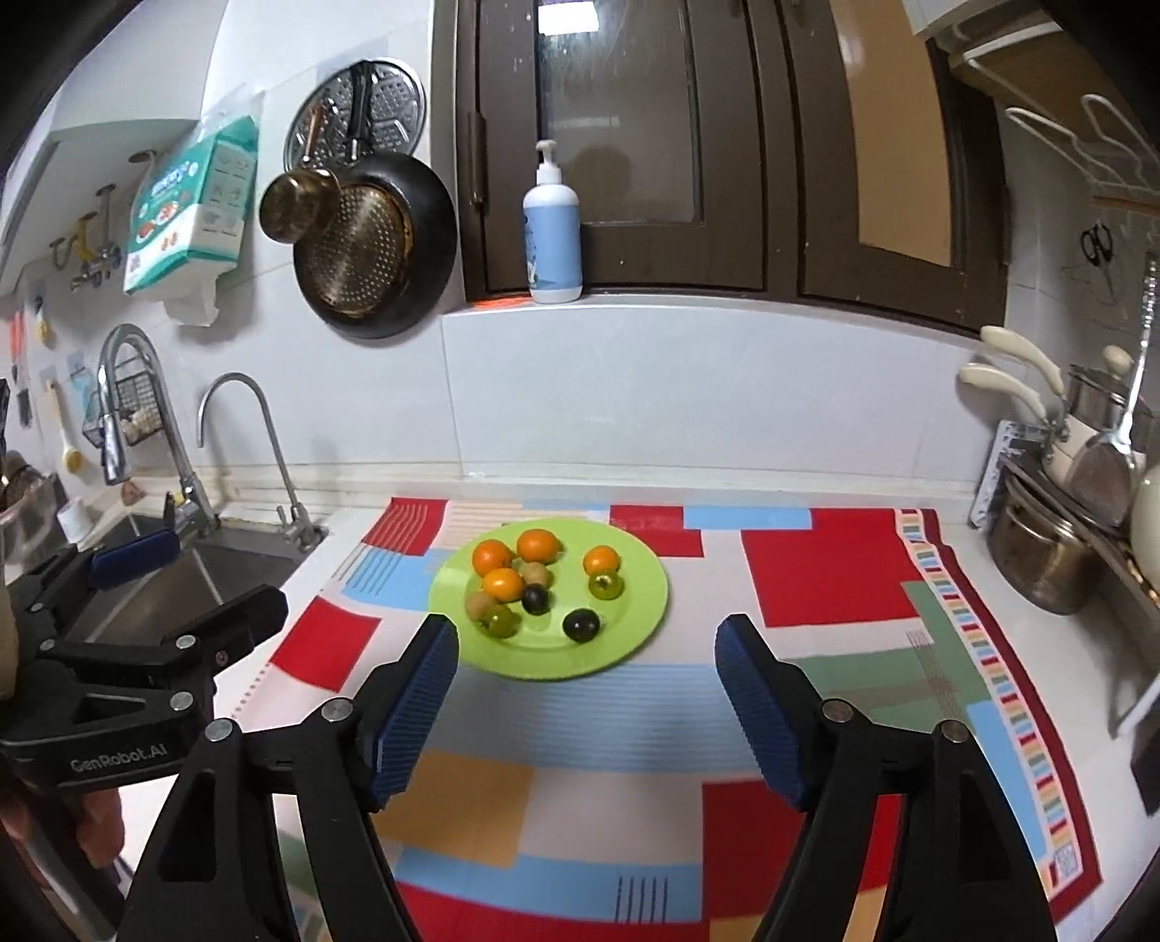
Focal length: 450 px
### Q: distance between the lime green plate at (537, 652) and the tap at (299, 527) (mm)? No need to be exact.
380 millimetres

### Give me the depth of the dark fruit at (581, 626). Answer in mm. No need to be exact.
Approximately 345 millimetres.

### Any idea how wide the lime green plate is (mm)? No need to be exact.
215 millimetres wide.

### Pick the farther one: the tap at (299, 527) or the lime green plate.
Farther: the tap

